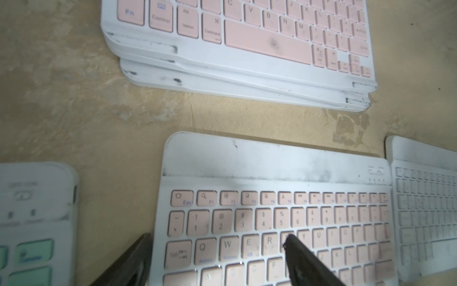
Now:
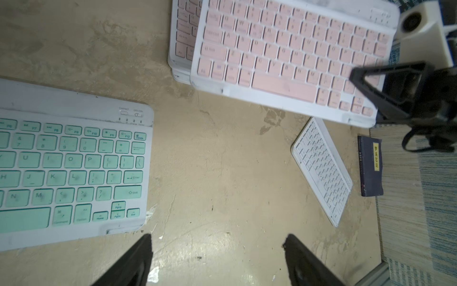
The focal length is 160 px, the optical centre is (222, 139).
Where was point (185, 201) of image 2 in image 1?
out of view
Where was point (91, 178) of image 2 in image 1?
out of view
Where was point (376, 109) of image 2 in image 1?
moved
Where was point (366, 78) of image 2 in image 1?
moved
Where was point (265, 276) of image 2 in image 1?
out of view
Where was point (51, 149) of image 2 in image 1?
out of view
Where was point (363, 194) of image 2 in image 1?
out of view
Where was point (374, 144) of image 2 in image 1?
out of view
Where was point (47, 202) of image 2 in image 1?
out of view
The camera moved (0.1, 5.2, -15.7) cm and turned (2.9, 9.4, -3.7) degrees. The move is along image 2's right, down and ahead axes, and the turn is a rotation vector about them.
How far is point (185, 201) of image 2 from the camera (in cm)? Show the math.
In image 1: out of view, so can't triangulate
Depth by eye ≈ 23.0 cm
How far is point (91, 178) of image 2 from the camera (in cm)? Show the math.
In image 1: out of view, so can't triangulate
Depth by eye ≈ 17.8 cm
